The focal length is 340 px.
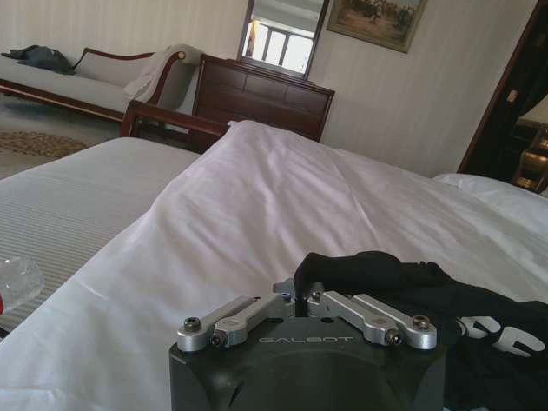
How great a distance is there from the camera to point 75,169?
3.360 ft

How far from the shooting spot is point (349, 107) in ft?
11.106

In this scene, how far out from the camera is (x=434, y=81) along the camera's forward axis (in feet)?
10.779

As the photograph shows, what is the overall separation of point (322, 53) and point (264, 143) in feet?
7.929

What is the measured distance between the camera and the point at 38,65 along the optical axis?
2.963 m

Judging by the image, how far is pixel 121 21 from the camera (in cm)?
317.6

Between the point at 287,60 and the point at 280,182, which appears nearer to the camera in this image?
the point at 280,182

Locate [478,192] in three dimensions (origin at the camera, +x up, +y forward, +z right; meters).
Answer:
(0.054, 1.417, 0.855)

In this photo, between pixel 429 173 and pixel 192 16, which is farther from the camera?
pixel 429 173

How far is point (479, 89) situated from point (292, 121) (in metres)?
1.913

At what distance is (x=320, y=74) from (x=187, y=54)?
51.61 inches

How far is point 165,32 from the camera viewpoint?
10.510ft

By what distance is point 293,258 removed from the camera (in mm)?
479

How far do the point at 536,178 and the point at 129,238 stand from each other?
8.724ft

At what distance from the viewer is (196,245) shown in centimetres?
42.3

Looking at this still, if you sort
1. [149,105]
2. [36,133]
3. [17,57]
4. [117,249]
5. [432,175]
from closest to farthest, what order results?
[117,249], [149,105], [36,133], [17,57], [432,175]

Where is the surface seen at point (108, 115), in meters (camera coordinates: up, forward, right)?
(0.742, 2.813, -1.355)

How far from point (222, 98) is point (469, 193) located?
2.134m

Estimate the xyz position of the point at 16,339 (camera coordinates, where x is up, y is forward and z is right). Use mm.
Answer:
(-94, 239, -181)

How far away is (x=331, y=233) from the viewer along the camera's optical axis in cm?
59.4

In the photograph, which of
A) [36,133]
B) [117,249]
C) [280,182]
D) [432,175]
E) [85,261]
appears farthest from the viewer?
[432,175]

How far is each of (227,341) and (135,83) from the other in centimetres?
315.7

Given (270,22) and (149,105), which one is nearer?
(149,105)
